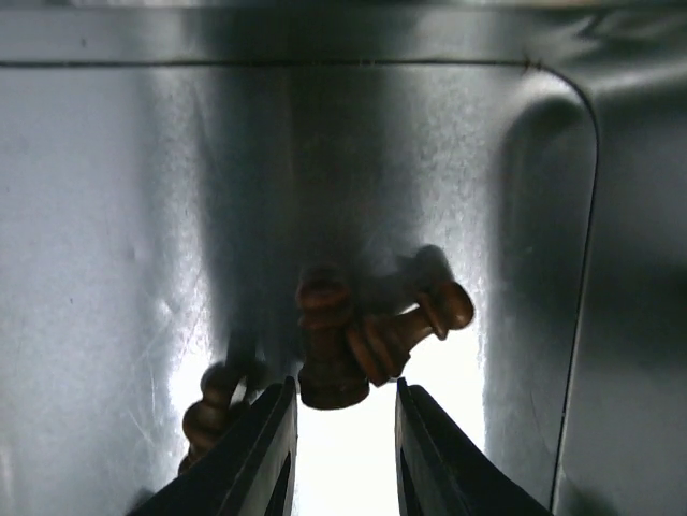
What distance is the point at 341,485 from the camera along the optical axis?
0.369 ft

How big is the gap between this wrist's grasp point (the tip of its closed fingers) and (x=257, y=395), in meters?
0.02

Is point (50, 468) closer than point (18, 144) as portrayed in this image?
No

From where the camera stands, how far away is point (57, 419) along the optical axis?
0.10 m

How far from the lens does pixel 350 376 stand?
0.308ft

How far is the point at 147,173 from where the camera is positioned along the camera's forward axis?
8.9cm

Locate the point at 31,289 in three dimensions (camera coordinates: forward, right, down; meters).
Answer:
(0.095, -0.071, 0.007)

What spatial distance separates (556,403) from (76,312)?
0.397ft

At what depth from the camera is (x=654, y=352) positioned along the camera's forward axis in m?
0.08

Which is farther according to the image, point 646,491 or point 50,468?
point 50,468

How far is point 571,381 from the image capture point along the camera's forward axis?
107 millimetres

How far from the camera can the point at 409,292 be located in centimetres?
10.0

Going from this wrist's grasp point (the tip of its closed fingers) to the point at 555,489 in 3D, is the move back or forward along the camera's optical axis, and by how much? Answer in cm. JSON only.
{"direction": "forward", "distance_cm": 2.0}

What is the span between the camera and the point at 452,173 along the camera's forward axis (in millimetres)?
93

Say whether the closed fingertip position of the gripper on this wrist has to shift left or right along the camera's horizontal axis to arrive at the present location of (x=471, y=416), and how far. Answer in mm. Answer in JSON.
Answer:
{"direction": "right", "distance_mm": 32}

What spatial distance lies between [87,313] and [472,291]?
0.09 meters

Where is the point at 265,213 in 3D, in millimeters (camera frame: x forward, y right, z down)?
(93, -18, -10)

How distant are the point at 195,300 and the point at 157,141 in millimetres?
36

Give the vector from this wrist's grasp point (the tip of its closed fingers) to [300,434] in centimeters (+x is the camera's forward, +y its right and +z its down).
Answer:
(1.2, -1.2, 1.2)

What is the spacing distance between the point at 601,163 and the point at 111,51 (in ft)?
0.34

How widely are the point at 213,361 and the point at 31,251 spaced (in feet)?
0.15

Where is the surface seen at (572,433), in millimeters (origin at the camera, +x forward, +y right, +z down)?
(108, 59, 45)

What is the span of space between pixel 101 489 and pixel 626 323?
133mm

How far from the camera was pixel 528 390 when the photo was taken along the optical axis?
10.9cm
